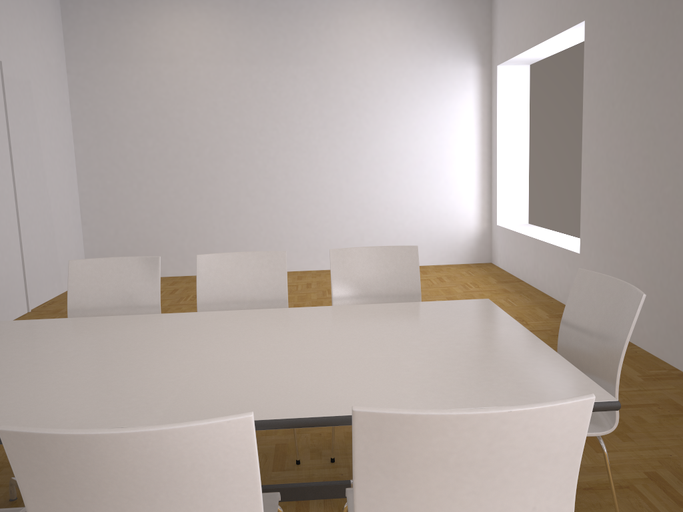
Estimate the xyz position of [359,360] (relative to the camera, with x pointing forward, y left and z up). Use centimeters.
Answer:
(200, -6, -39)

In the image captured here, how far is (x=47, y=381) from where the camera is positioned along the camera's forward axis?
6.24 feet

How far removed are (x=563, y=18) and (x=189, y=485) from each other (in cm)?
528

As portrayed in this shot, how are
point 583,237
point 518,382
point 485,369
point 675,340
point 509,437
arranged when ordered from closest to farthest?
point 509,437
point 518,382
point 485,369
point 675,340
point 583,237

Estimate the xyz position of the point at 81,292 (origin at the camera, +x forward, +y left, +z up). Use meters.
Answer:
(3.07, 1.35, -0.25)

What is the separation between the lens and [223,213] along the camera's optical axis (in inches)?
293

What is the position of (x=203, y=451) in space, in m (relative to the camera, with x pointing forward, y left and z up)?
(1.12, 0.26, -0.39)

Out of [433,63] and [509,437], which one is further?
[433,63]

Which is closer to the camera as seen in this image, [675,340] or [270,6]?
[675,340]

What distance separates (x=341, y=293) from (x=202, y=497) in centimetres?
197

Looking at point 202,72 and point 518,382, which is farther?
point 202,72

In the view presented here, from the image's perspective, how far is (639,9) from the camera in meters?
4.03

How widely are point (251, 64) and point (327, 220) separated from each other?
2.13 metres

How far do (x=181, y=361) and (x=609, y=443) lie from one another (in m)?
2.08

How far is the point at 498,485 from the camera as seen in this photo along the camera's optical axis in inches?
47.2

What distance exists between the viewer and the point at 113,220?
7395 millimetres

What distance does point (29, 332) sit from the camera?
2.49m

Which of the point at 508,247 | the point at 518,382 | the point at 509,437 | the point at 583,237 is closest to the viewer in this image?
the point at 509,437

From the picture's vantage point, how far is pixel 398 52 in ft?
23.9

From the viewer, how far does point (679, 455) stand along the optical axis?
2.71 m

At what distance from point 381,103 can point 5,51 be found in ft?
13.4

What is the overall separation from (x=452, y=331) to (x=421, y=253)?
538 cm

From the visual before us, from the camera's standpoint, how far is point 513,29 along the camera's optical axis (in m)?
6.53
